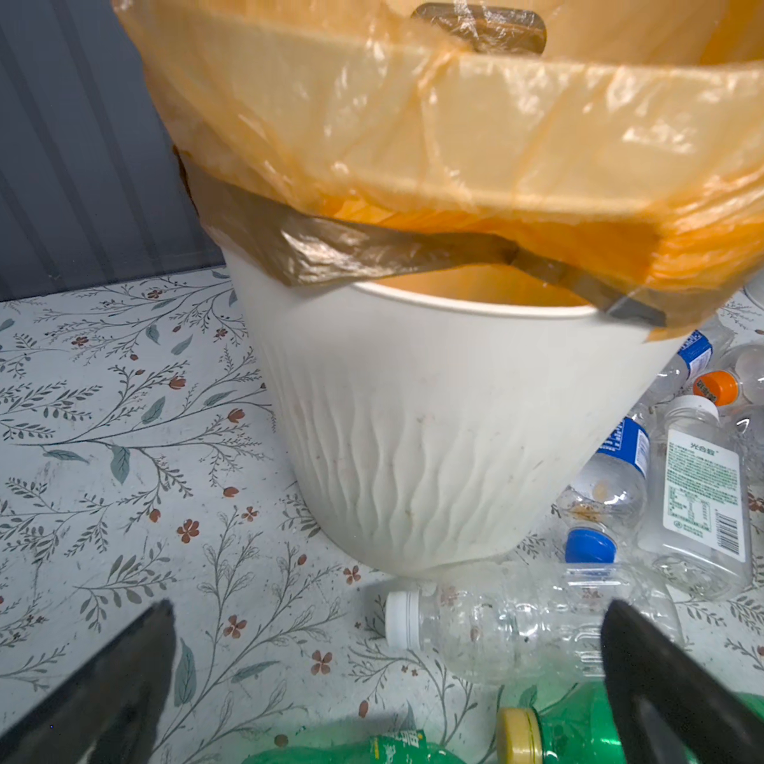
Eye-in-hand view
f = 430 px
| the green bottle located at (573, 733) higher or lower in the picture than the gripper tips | lower |
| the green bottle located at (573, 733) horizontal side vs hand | right |
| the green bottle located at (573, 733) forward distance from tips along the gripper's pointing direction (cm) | 6 |
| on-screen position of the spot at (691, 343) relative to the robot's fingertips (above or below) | above |
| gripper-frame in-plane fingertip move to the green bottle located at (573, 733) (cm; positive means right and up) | 10, -17 |
